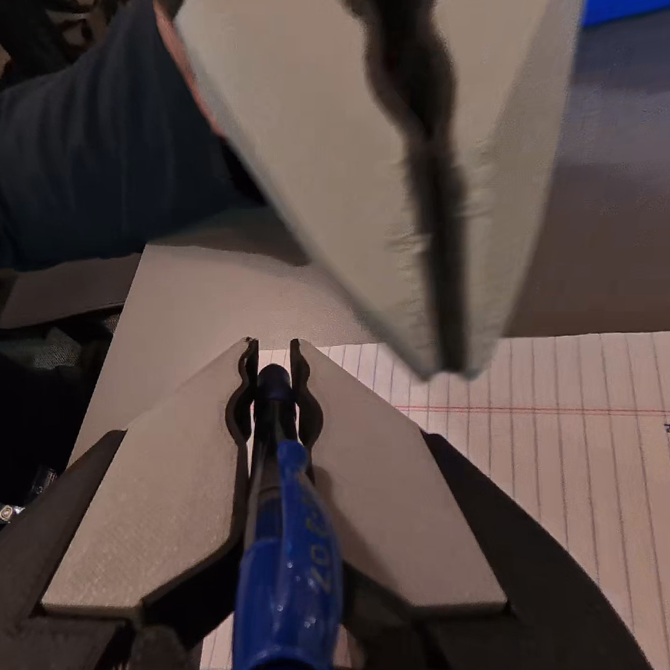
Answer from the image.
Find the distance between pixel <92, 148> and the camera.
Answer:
24.6 cm.
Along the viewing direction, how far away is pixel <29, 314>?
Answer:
52.9 cm.
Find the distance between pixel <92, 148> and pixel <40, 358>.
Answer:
131.9 cm.
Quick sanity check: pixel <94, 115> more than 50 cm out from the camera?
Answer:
Nope.
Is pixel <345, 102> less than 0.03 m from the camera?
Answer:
Nope.
